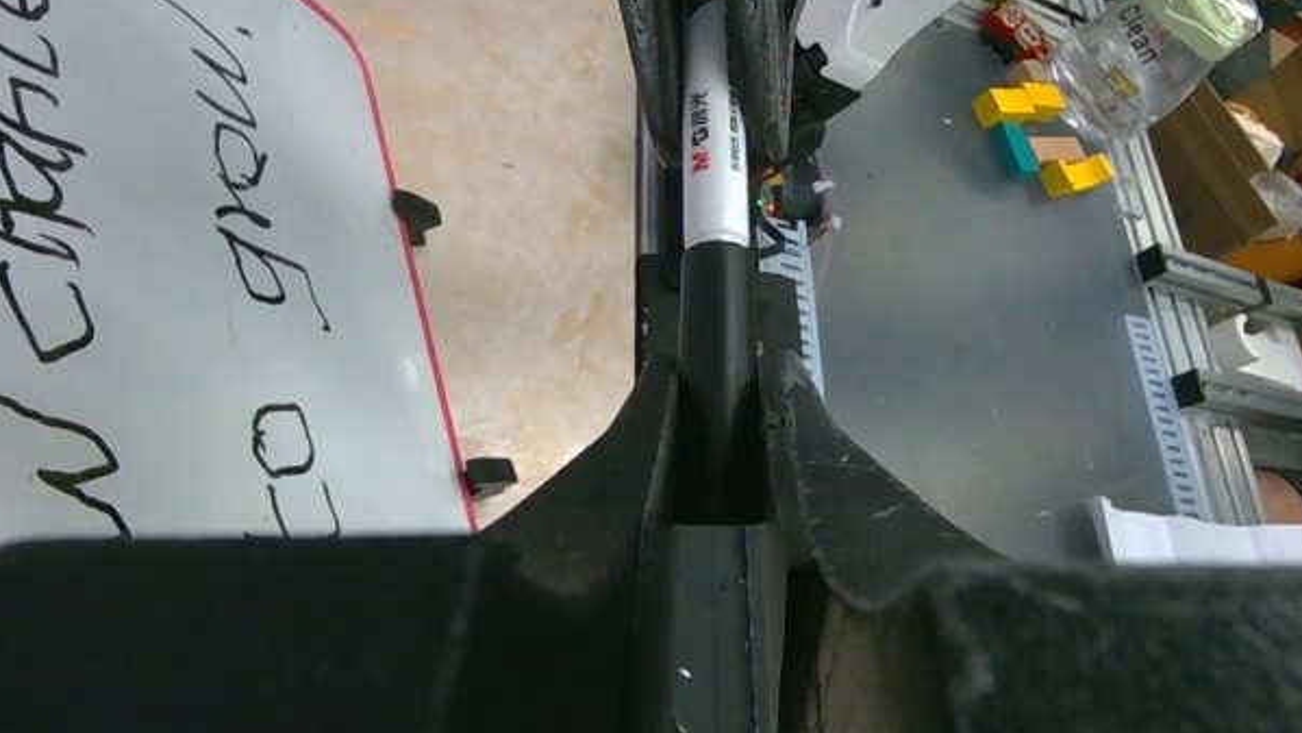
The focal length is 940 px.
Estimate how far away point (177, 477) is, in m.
0.266
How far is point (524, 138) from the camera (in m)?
0.585
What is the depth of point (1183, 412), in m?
0.808
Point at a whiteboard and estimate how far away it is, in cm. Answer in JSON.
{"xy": [131, 362], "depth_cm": 26.5}
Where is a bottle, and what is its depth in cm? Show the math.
Position in the image: (1135, 57)
Endpoints: (1111, 2), (1190, 92)
Span in the image = √((1190 − 1111)² + (92 − 2)²) = 120 px
True span ≈ 11.1 cm
Depth = focal length × true span ÷ span in the image = 940 × 11.1 ÷ 120 = 87.0 cm
